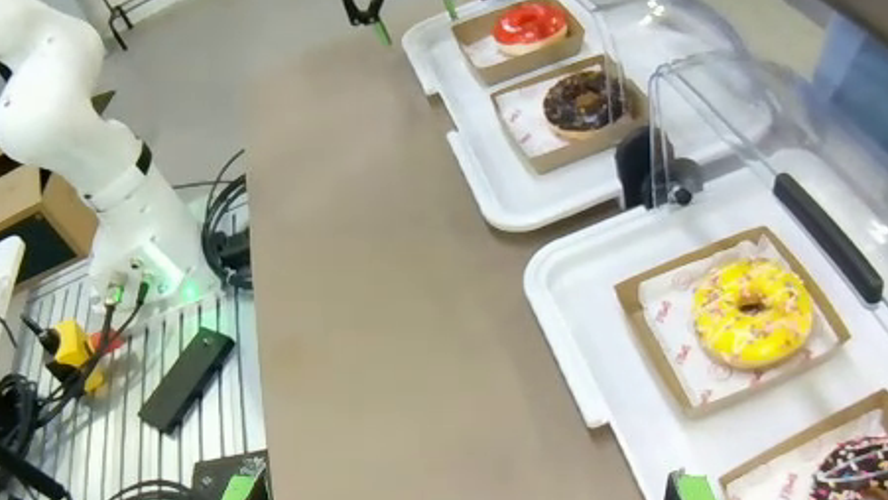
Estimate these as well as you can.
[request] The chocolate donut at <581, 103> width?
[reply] roughly 8.8 centimeters
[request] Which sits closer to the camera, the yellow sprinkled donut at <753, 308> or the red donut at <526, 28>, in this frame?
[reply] the yellow sprinkled donut
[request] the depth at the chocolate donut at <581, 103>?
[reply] Roughly 73.0 centimeters from the viewpoint.
